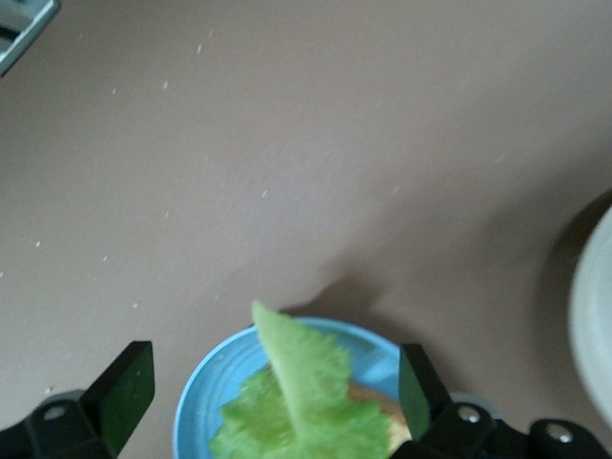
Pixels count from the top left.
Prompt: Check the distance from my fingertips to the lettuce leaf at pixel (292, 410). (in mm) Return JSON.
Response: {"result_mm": 109}

